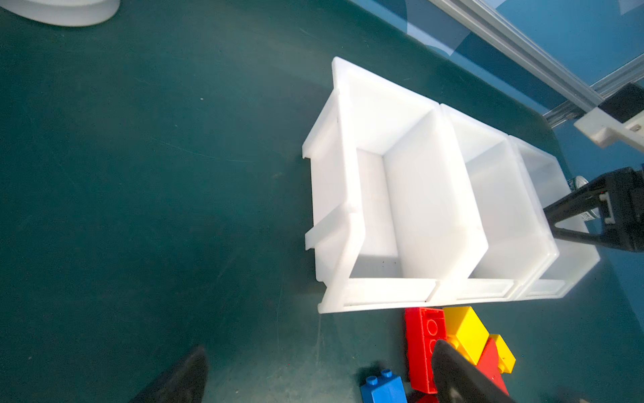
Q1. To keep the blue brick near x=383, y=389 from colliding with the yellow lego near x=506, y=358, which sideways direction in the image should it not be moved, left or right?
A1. right

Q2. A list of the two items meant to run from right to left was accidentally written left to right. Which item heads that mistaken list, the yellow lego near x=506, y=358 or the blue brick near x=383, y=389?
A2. the blue brick

